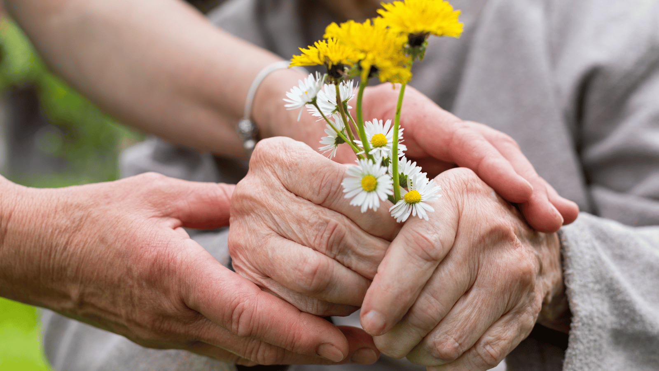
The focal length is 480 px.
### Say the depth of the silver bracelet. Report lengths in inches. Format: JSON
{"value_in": 10.9}

